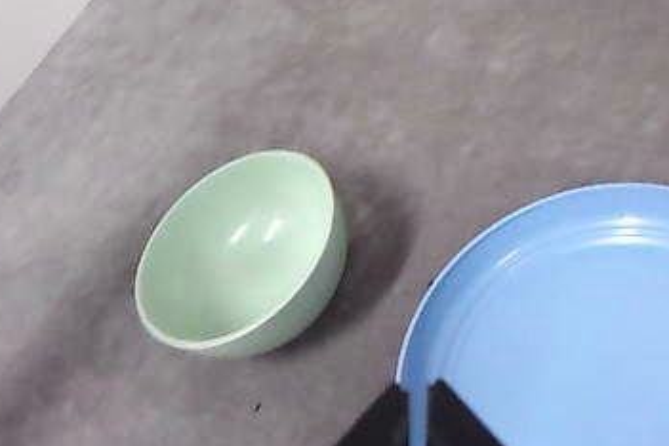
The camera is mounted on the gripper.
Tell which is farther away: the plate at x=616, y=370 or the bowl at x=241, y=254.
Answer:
The bowl is more distant.
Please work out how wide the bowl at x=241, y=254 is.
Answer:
Looks like 13.8 centimeters.
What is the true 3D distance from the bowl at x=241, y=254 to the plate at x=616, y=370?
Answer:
26.2 centimeters
